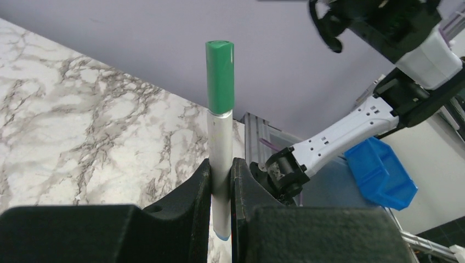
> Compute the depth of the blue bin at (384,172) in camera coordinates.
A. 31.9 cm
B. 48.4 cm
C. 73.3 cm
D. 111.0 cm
C
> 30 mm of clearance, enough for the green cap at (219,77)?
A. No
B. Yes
B
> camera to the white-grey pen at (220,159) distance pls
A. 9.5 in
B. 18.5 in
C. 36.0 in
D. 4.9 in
D
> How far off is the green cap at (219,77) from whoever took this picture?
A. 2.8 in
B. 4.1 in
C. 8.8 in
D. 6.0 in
B
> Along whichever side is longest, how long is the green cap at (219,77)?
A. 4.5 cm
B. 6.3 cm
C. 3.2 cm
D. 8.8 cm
C
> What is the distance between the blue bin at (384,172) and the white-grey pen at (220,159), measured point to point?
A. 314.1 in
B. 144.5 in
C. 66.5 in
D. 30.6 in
D
